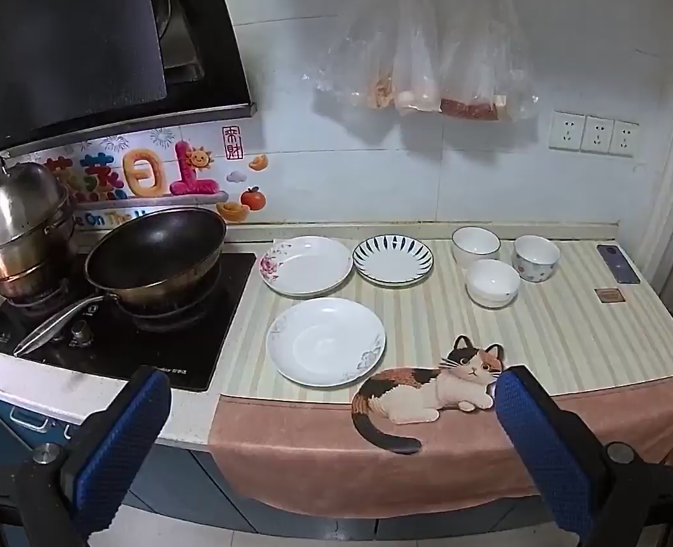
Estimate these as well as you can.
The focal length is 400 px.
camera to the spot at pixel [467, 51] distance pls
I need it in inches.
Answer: 24.8 inches
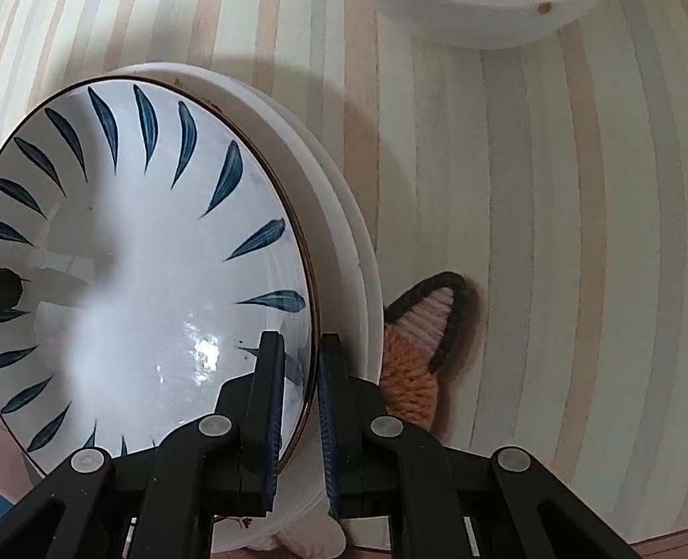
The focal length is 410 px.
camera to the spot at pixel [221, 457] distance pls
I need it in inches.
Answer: 2.8 inches
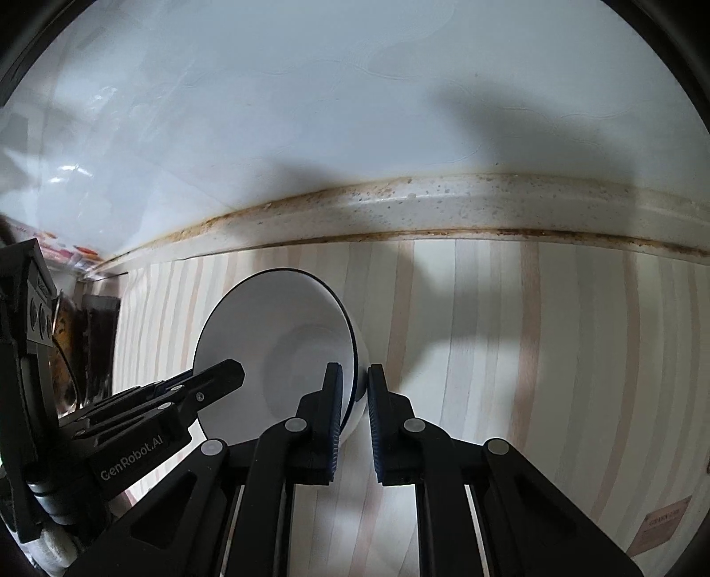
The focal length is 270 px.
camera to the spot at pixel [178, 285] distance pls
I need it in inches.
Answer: 11.9 inches
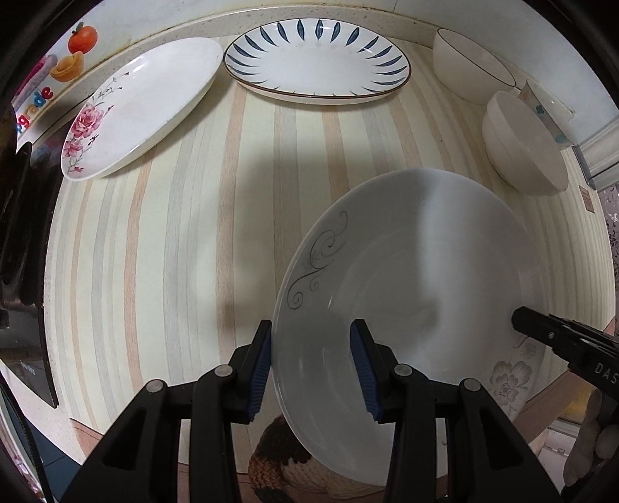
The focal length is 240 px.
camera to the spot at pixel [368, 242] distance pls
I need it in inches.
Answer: 5.6 inches
